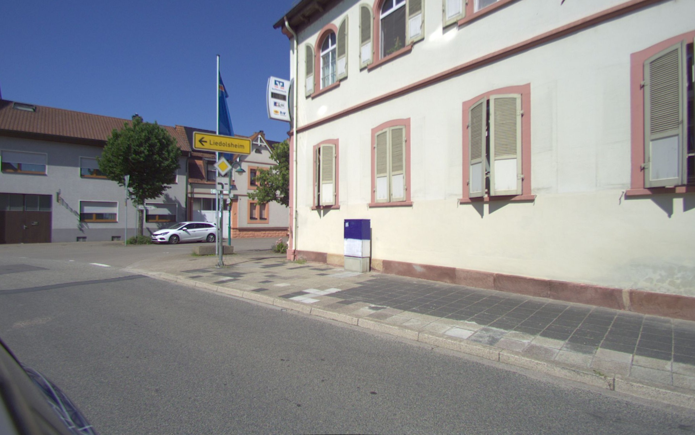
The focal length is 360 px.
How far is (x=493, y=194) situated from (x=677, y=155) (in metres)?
2.83

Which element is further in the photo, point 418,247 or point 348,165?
point 348,165

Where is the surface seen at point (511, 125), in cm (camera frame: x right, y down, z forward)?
(316, -164, 675)

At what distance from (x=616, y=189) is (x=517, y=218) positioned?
158cm

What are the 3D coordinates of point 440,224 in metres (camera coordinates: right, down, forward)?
(2.19, 0.17, 8.03)

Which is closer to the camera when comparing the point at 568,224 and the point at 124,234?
the point at 568,224

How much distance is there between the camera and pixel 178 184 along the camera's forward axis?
29.2m

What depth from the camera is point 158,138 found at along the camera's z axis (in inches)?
933

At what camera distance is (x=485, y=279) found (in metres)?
7.15

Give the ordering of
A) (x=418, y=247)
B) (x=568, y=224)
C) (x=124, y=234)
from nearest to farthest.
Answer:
(x=568, y=224) → (x=418, y=247) → (x=124, y=234)

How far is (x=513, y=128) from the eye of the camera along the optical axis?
666 centimetres

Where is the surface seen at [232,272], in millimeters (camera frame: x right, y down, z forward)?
(-3073, 1518, 10101)

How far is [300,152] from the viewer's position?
1266 cm

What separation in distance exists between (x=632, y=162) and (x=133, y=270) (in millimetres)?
12891

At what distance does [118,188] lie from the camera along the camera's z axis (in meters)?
26.5

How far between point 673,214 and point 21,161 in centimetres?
3144

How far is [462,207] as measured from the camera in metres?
7.60

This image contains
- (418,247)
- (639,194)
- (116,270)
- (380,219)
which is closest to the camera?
(639,194)

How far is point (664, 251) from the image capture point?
510 cm

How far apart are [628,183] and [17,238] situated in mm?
31018

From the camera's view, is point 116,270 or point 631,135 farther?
point 116,270

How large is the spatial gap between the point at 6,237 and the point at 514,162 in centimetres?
2960

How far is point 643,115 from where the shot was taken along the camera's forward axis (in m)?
5.28
